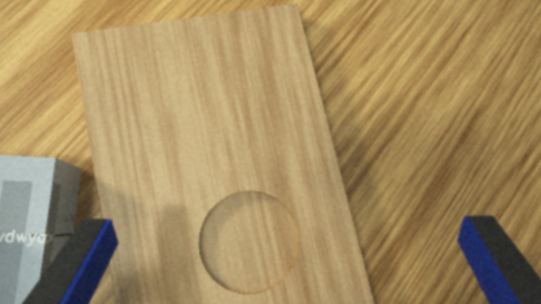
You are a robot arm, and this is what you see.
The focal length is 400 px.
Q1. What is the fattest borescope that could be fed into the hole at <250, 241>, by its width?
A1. 0.04 metres

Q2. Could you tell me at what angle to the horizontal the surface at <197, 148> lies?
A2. 0 deg

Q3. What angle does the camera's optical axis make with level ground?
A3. 77 deg

